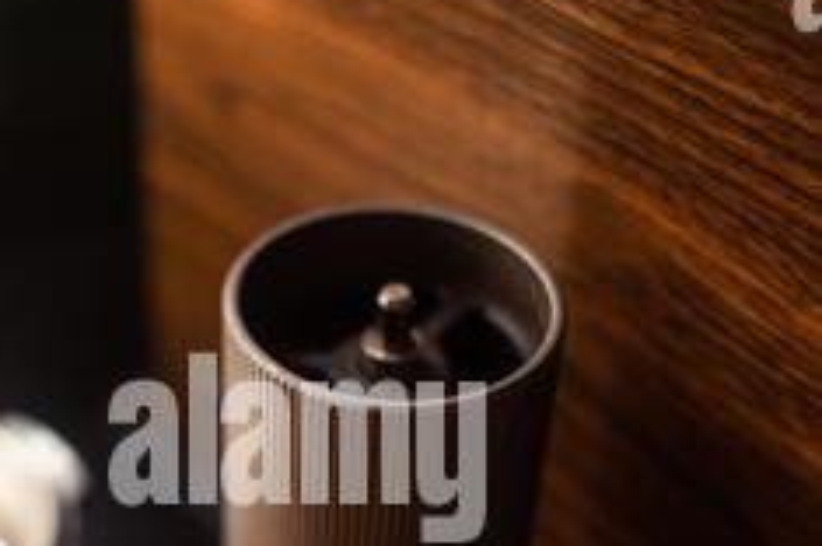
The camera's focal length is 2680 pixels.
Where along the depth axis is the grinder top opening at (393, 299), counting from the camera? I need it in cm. 40.1 cm.
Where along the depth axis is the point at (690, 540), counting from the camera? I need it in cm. 44.2 cm.
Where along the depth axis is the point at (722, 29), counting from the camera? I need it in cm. 38.3 cm.
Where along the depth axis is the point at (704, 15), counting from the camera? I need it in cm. 38.4 cm.
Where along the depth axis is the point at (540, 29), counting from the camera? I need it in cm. 41.2 cm.
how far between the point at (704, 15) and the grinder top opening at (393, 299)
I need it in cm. 6.1 cm.
